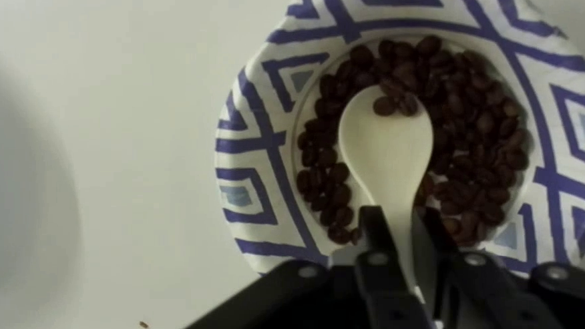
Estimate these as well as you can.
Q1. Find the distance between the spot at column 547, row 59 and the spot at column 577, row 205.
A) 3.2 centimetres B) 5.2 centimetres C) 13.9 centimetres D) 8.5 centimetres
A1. B

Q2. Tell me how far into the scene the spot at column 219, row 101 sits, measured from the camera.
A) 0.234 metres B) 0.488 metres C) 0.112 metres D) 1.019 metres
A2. A

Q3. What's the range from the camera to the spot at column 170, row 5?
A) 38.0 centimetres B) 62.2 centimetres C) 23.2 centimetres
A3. C

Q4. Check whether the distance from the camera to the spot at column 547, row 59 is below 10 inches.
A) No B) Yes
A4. B

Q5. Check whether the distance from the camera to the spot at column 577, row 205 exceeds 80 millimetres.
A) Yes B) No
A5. A

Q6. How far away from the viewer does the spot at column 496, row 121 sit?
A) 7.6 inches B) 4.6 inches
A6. A

